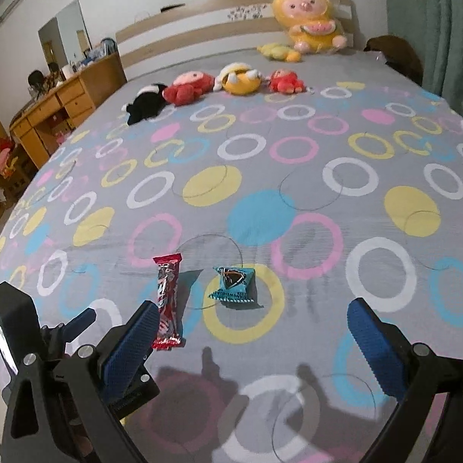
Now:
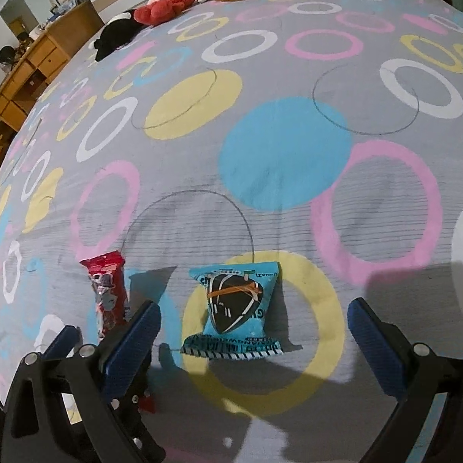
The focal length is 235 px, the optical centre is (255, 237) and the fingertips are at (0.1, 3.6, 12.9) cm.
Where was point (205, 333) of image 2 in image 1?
[220, 289]
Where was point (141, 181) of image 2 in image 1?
[183, 227]
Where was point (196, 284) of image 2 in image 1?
[214, 276]
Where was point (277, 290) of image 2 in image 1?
[253, 279]
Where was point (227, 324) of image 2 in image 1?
[230, 285]
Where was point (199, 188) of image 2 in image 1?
[217, 234]
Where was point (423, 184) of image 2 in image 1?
[332, 233]
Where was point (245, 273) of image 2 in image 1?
[238, 270]
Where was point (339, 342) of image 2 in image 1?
[281, 305]
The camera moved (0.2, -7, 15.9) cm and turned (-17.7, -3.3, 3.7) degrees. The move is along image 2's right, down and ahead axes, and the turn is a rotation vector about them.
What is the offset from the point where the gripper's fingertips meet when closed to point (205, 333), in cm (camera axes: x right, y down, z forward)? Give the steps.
In image 1: (220, 289)
Lens distortion: small
Corrected for the turn = (220, 289) rotated by (17.7, 3.3, -3.7) degrees = (235, 217)
Parallax in y = 217 - 333 = -116 px
Pixels from centre = 217 - 237 = -20 px
Depth = (focal length * move down - pixels from centre * move ahead) / parallax = (235 * (-7) - (-20) * 15.9) / (-116) = (-1645 - (-318)) / (-116) = -1327 / (-116) = 11.4 cm
Right of the camera ≈ -2.6 cm
Down from the camera ≈ 5.0 cm
Offset = (right, down, depth) - fingertips = (-2.6, 5.0, 11.4) - (0.1, 3.6, 12.9) = (-2.7, 1.4, -1.5) cm
Between the fingers? maybe
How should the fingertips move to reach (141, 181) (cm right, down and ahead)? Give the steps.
In image 1: (183, 227)
Lens distortion: too large to triangulate
Estimated depth ≈ 18.5 cm
Right of the camera ≈ -9.9 cm
Down from the camera ≈ -4.9 cm
Offset = (right, down, depth) - fingertips = (-9.9, -4.9, 18.5) - (0.1, 3.6, 12.9) = (-10.0, -8.5, 5.6) cm
Between the fingers? no
